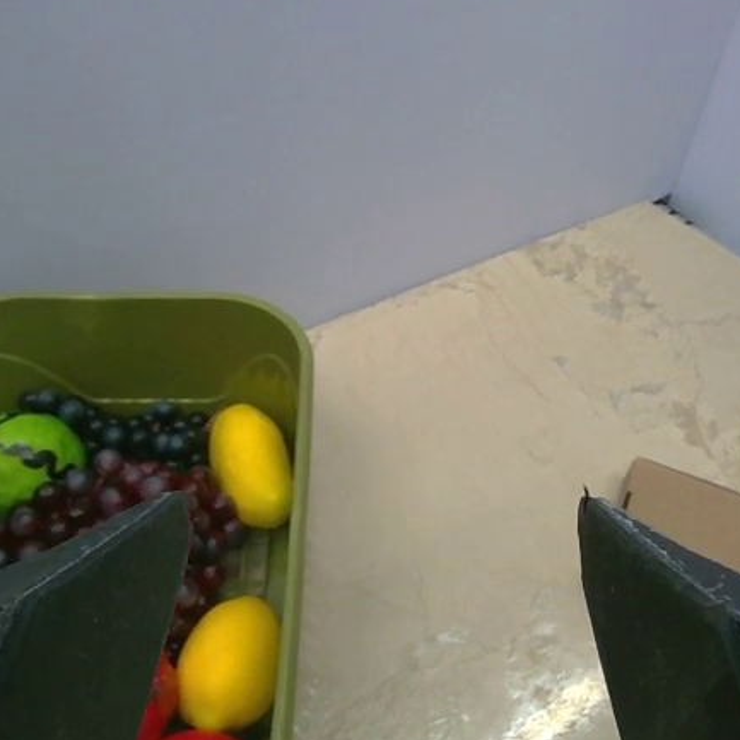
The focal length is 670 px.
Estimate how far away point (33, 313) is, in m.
0.482
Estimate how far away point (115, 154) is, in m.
0.491
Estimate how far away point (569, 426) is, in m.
0.645
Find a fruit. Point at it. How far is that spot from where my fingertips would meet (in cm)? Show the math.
Where the fingertips would meet: pixel (380, 510), depth ≈ 14.8 cm
Fruit: pixel (253, 463), depth ≈ 49.3 cm
Forward = object depth - fingertip depth = 49.3 - 14.8 = 34.5 cm
Right of the fingertips ≈ -11.3 cm
Down from the fingertips ≈ 2.3 cm
Straight-line distance = √(forward² + right² + down²) = √(34.5² + (-11.3)² + 2.3²) = 36.4 cm
